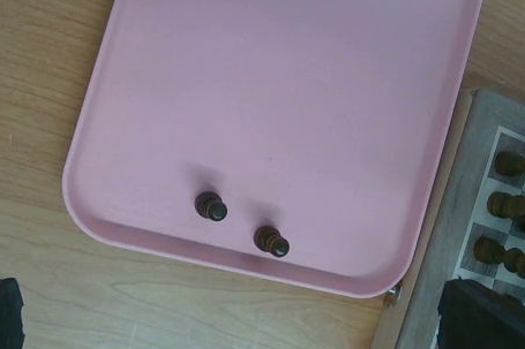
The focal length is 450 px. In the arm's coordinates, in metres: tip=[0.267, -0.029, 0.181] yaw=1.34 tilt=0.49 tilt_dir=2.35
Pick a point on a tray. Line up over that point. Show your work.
Tray: pixel (301, 39)
Where the gripper would land: (150, 199)
Error right in the image ≈ 0.092 m
Error up in the image ≈ 0.095 m
Image right, in the arm's axes = (cos(yaw), sin(yaw)) = (cos(1.34), sin(1.34)) = (0.229, 0.973)
Image up, in the arm's axes = (-sin(yaw), cos(yaw)) = (-0.973, 0.229)
Move = error right * image right + error up * image up = 0.092 * (0.229, 0.973) + 0.095 * (-0.973, 0.229) = (-0.071, 0.111) m
New position = tip + move = (0.267, -0.029) + (-0.071, 0.111) = (0.196, 0.082) m
Length of the move = sqrt((-0.071)^2 + 0.111^2) = 0.132 m
Lined up before moving (within 0.02 m)? 0.132 >= 0.02, so no
